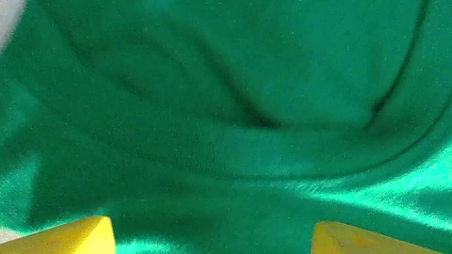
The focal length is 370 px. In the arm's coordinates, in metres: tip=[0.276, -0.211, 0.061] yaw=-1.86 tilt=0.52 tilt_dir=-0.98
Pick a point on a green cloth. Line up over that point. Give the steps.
Green cloth: at (325, 86)
Spot straight below the gripper: (177, 195)
Error right in the image: about 0.053 m
Error up in the image: about 0.038 m
Image right, in the arm's axes = (cos(yaw), sin(yaw)) = (cos(-1.86), sin(-1.86)) = (-0.285, -0.958)
Image up, in the arm's axes = (-sin(yaw), cos(yaw)) = (0.958, -0.285)
Move = error right * image right + error up * image up = 0.053 * (-0.285, -0.958) + 0.038 * (0.958, -0.285) = (0.021, -0.062) m
New position = tip + move = (0.276, -0.211) + (0.021, -0.062) = (0.297, -0.273) m
Distance to move = sqrt(0.021^2 + (-0.062)^2) = 0.065 m
Lined up before moving (within 0.02 m)? 0.065 >= 0.02, so no
